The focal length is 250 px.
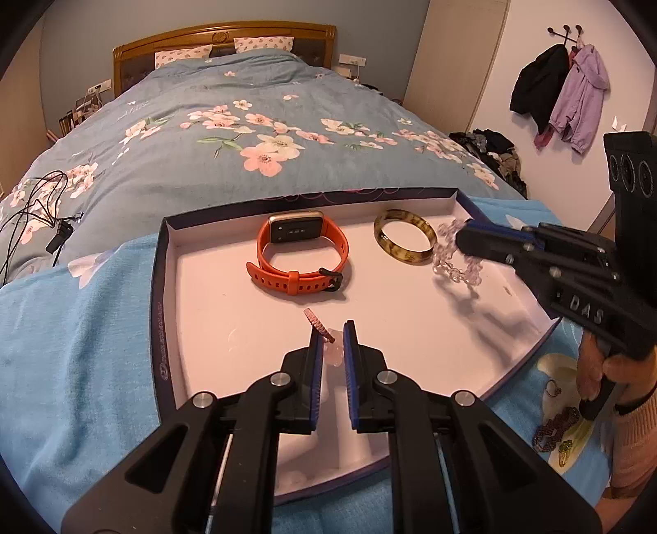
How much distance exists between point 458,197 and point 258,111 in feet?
1.99

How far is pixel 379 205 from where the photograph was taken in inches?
8.98

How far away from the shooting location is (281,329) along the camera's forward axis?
151 millimetres

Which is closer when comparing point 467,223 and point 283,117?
point 467,223

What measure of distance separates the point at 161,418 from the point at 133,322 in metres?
0.08

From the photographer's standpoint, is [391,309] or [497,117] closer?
[391,309]

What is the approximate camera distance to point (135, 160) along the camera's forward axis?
32.3cm

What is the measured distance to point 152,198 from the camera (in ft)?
0.94

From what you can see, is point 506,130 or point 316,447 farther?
point 506,130

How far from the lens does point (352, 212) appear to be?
0.22 metres

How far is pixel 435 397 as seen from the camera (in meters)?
0.07

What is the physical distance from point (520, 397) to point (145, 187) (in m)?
0.51

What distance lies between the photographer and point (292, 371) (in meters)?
0.09

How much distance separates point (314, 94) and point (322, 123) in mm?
367

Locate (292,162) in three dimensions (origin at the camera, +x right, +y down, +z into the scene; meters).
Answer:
(-0.065, -0.170, 0.395)

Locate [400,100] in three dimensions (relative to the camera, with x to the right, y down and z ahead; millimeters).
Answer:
(709, -1684, 2137)

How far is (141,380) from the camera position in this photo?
107 millimetres

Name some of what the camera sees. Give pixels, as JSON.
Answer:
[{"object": "dark bead string", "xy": [554, 427]}, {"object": "clear bead bracelet", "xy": [453, 259]}, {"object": "light blue cloth", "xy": [78, 353]}]
